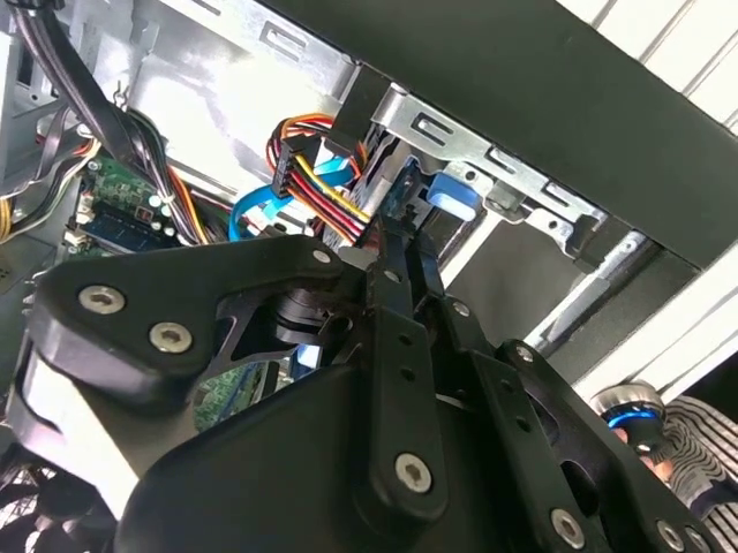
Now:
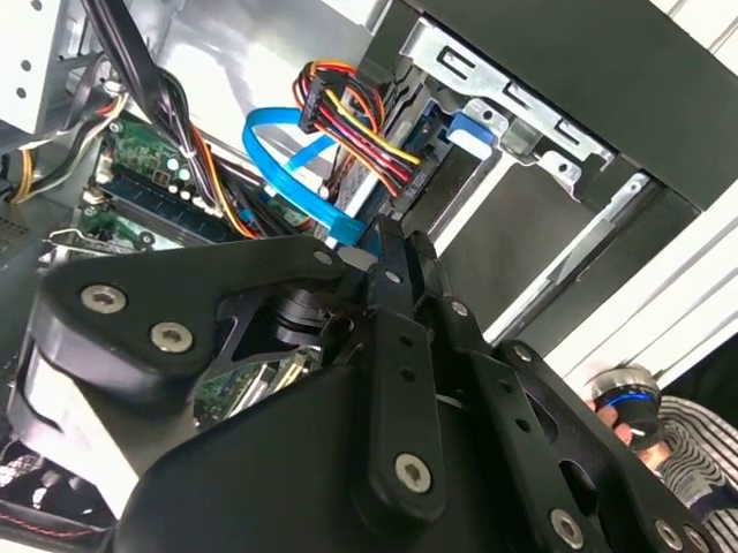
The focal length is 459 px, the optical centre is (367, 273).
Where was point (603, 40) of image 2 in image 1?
[590, 104]
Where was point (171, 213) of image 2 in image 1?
hidden
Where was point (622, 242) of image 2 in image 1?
[617, 302]
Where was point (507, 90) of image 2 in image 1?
[489, 154]
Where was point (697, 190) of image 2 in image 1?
[694, 251]
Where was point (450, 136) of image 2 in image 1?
[430, 197]
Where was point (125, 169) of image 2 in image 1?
[107, 207]
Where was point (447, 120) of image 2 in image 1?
[428, 180]
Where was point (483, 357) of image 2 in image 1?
on the gripper
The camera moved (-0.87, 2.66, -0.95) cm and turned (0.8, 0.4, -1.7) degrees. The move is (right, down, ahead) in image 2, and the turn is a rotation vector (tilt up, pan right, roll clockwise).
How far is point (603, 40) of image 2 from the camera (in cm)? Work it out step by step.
Same point in image 1: (590, 104)
Lens distortion: small
With the camera's turn undone = (590, 104) rotated by (-0.8, -0.4, 1.7) degrees = (590, 118)
Shift in y = 118 - 40 = 78 px
Pixels from centre = 118 - 273 = -155 px
Depth = (focal length · move down - pixels from centre · move ahead) / shift = (459 · 2.66 - (-155) · (-0.95)) / 78 = (1220.94 - 147.25) / 78 = 1073.69 / 78 = 13.8 cm
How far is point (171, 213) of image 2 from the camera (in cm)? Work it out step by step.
Same point in image 1: hidden, so can't triangulate
Depth ≈ 31.4 cm
